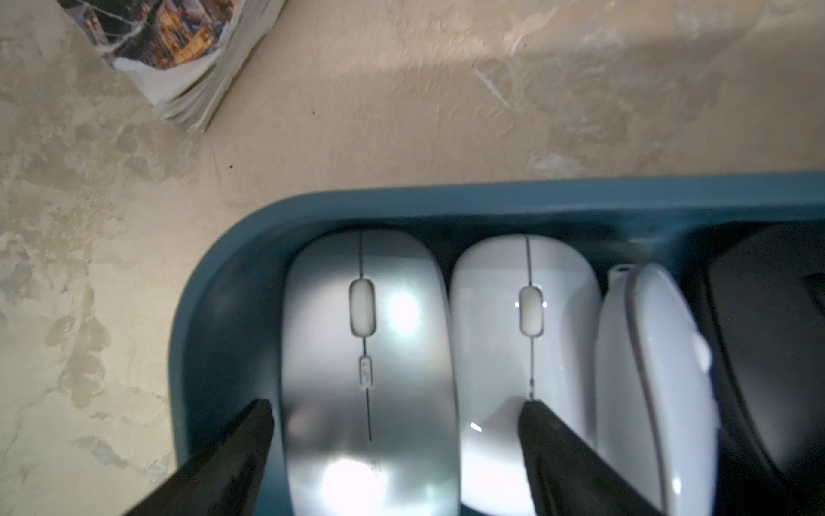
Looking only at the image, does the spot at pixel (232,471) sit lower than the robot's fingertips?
Yes.
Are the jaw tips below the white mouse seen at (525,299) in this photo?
Yes.
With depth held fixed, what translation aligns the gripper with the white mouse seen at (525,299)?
That's 4.1 centimeters right and 3.2 centimeters up.
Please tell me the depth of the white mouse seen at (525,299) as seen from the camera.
Around 9.4 centimeters.
